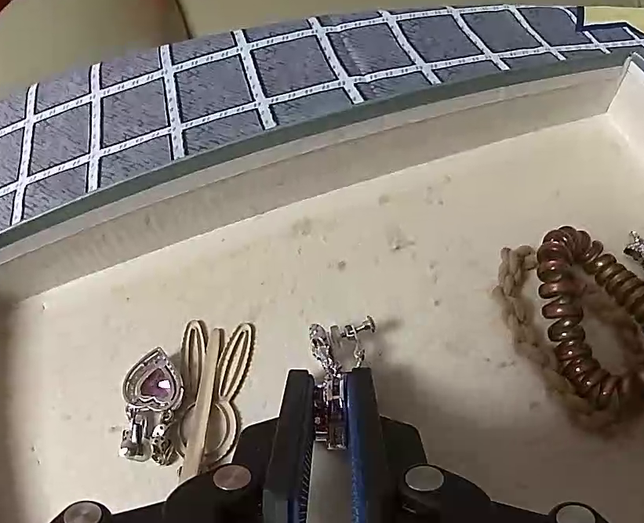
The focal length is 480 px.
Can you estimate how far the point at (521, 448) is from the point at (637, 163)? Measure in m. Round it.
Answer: Around 0.14 m
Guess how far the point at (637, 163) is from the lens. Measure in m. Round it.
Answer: Around 0.17 m
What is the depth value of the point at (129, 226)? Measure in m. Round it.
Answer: Around 0.15 m
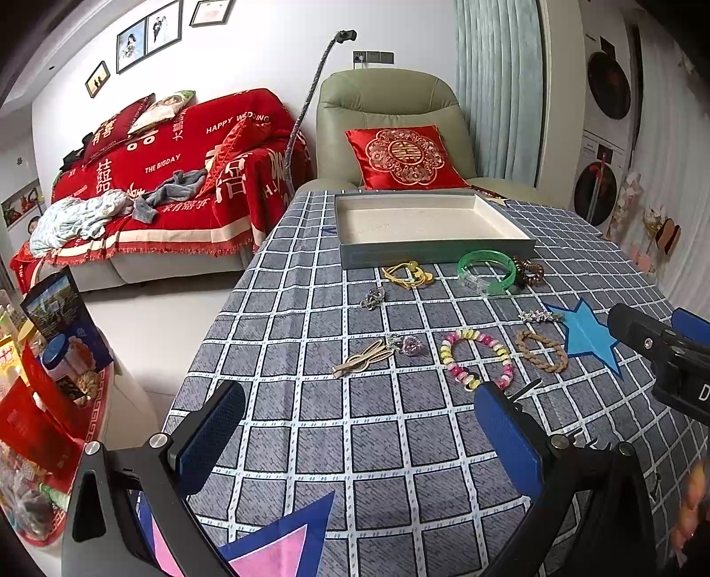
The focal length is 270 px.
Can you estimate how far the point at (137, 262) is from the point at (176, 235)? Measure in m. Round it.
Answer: Around 0.35 m
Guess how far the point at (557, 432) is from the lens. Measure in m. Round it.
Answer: Around 0.16 m
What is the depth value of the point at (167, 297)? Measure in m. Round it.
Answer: Around 1.22 m
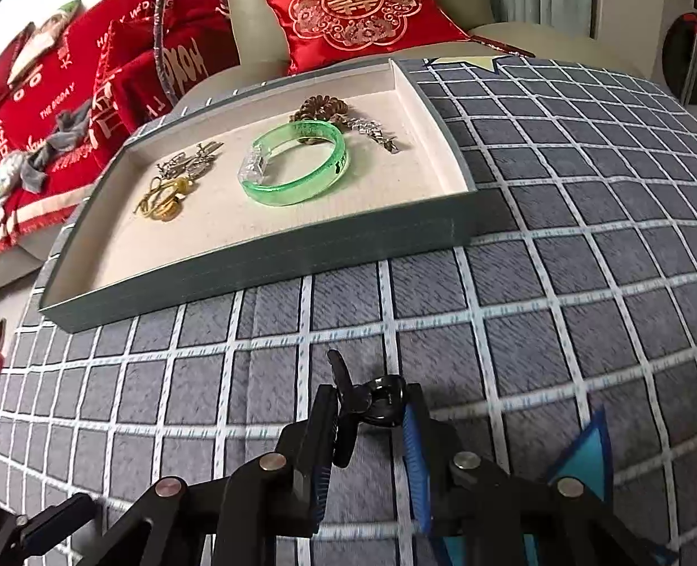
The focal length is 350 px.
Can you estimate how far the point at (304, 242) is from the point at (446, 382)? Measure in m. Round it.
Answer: Around 0.09 m
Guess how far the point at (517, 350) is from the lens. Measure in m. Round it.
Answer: Around 0.13 m
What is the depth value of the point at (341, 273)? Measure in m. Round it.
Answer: Around 0.18 m
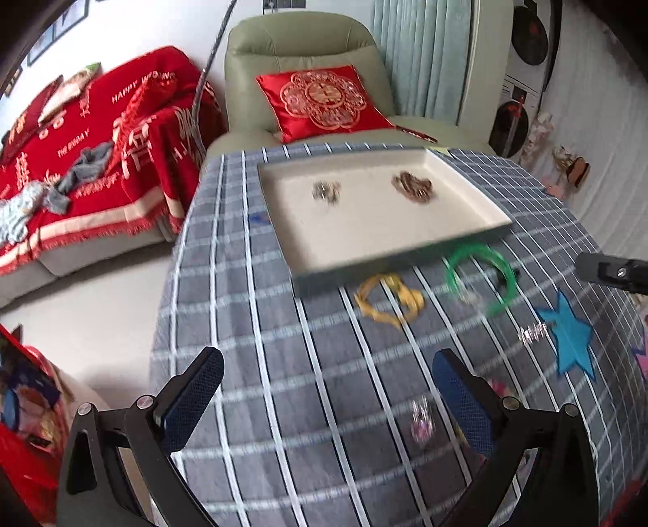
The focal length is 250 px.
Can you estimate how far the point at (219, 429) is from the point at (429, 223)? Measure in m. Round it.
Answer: Around 0.30 m
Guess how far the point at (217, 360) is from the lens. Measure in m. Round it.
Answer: Around 0.10 m
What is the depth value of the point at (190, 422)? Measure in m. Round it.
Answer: Around 0.07 m
